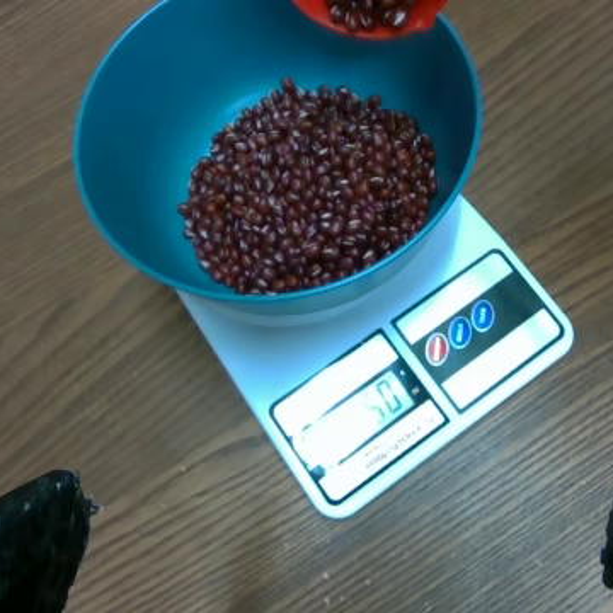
Input: I need to know whether the white scale at (372, 409) is less than 27 centimetres from the hand's fingertips. Return JSON.
Output: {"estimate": true}
